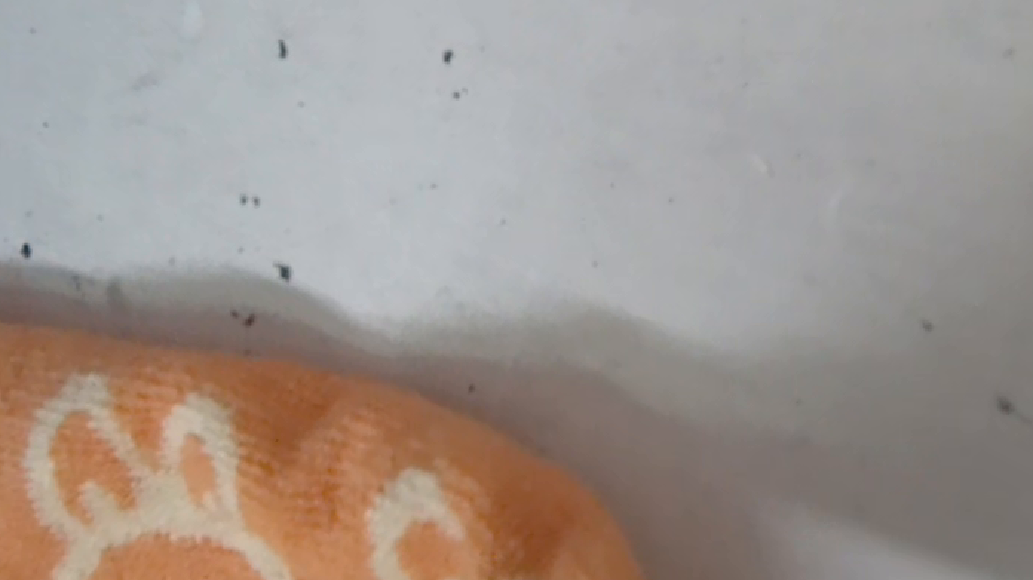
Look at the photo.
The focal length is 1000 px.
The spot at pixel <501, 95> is 0 cm above the table.
